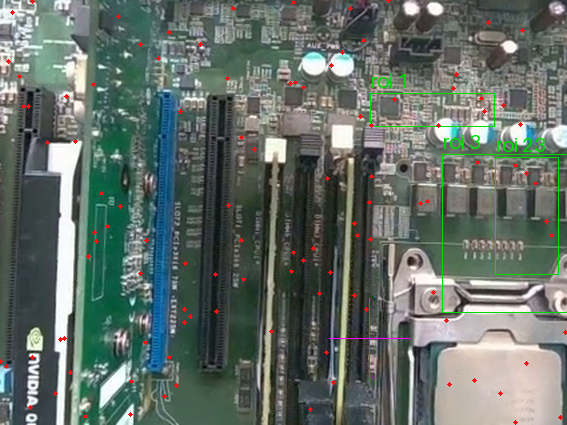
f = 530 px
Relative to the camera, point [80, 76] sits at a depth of 0.11 m.
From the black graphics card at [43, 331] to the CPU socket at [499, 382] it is 0.14 m.
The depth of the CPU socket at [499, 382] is 0.18 m.
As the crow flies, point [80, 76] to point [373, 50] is 0.11 m.
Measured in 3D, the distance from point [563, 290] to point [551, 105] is 0.07 m.
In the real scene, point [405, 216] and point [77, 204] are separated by 0.11 m, point to point.
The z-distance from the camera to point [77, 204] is 0.11 m.
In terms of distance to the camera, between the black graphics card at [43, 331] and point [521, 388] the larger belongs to point [521, 388].
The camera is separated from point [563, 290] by 0.18 m.
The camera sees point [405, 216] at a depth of 0.18 m.
